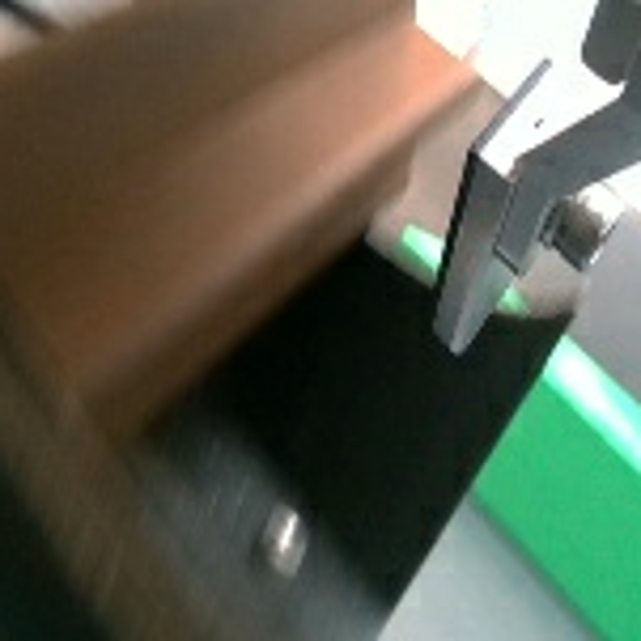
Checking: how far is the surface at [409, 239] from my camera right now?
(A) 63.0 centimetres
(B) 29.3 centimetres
(B)
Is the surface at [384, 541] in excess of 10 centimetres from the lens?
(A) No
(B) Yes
(B)
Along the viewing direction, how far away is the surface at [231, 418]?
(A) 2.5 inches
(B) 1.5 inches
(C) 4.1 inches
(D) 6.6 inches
(D)
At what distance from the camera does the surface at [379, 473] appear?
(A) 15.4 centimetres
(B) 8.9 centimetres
(A)
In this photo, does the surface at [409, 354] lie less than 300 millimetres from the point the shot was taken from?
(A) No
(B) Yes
(B)
